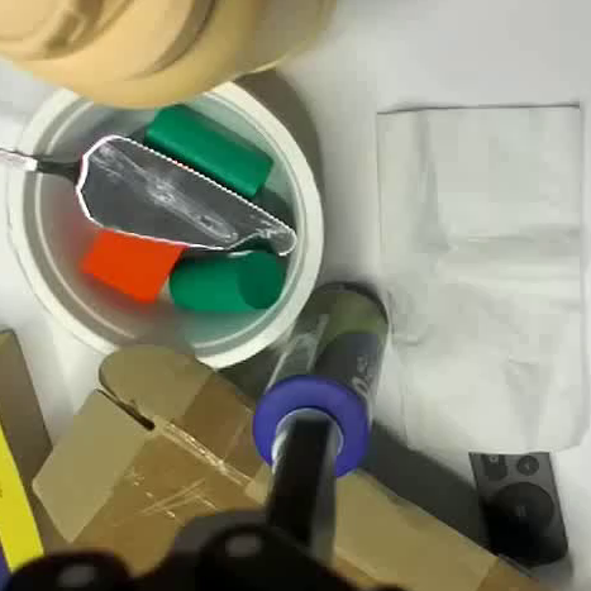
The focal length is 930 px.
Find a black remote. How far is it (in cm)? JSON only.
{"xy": [513, 475], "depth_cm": 55.4}
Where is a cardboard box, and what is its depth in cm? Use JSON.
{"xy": [152, 466], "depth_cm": 48.6}
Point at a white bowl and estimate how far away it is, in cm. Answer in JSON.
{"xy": [101, 317], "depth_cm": 48.2}
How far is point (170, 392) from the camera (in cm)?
47.0
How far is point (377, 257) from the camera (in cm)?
51.4
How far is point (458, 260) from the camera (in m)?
0.508
